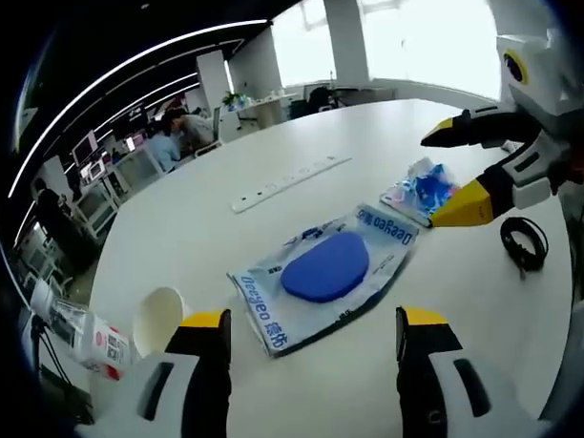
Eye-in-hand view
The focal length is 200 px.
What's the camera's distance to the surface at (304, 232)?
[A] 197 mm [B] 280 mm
[B]
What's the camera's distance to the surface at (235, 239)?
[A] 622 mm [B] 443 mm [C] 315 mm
[C]
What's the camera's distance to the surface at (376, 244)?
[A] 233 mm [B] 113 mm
[A]
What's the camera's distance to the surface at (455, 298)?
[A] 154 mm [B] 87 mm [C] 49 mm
[A]
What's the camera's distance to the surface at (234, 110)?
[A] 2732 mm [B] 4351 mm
[A]
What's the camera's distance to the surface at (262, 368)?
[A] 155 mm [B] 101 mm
[A]
